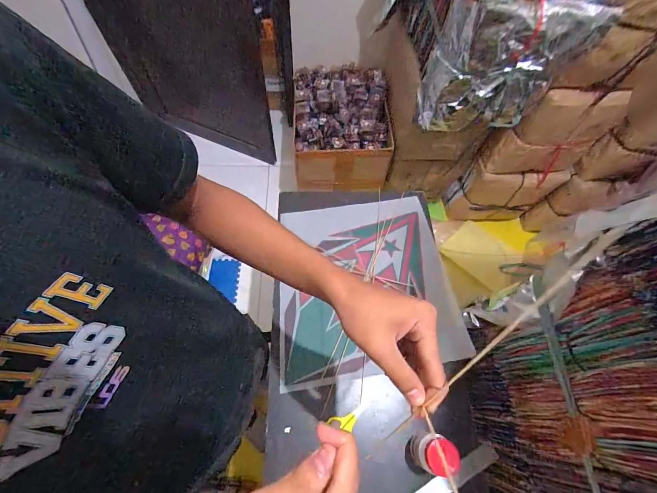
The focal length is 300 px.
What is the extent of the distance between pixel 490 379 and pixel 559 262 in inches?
13.95

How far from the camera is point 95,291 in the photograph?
0.635 ft

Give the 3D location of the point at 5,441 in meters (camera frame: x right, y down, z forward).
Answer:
(-0.175, 0.106, 0.164)

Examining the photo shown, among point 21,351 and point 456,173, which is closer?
point 21,351

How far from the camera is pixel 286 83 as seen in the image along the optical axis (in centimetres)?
177.7

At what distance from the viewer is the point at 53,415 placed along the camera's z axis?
186mm

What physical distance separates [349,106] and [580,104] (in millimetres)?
852

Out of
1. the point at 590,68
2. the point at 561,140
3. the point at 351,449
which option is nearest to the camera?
the point at 351,449

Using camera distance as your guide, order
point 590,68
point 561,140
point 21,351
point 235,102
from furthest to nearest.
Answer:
point 235,102 → point 561,140 → point 590,68 → point 21,351

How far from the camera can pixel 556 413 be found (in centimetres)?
52.5

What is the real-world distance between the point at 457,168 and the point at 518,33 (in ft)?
2.319

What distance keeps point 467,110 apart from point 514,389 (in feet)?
2.717

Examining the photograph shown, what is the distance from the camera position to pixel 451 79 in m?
0.905

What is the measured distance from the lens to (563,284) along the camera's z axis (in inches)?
19.65

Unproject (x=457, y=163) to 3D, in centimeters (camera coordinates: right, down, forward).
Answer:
(60.3, -38.8, 140.9)

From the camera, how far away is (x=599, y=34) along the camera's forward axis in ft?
2.490

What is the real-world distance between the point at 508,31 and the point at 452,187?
845 mm

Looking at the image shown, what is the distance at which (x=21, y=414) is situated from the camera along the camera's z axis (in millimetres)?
170

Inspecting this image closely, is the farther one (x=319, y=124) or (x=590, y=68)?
(x=319, y=124)

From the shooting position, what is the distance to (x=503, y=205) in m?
1.520

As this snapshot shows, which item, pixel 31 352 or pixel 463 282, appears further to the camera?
pixel 463 282

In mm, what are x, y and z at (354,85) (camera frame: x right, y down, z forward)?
(120, -747, 1400)

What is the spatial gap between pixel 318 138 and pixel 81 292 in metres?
1.300
